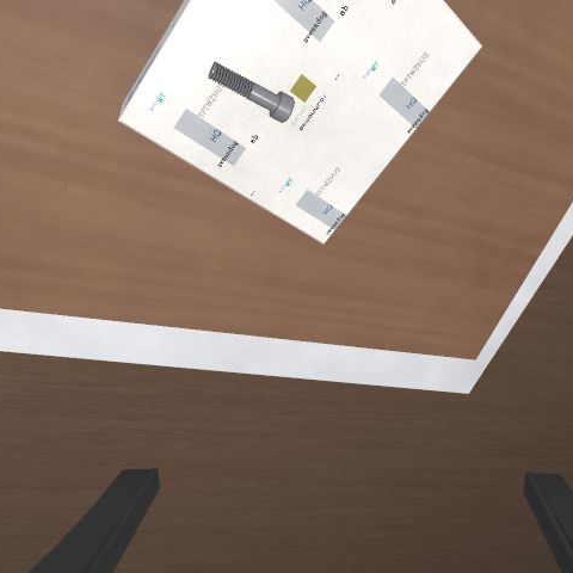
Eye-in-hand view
Straight-line range from the fingertips to the point at 147,165: 14.7 cm.
The range from the camera to the box at 332,82 is 17.3 cm.
Aligning the claw with the box at 332,82 in the gripper's frame takes 0.5 cm to the left and 9.1 cm up.
In tool coordinates, the vertical delta from the gripper's pointing axis to the bolt at 254,92 is 8.7 cm up.
The approach depth from the fingertips to the bolt at 254,92 is about 8.0 cm.
The remaining forward travel before the fingers are even with the point at 492,254 is 17.7 cm.
The end effector points straight at the point at 492,254 after shifting 8.0 cm to the right and 1.0 cm up.
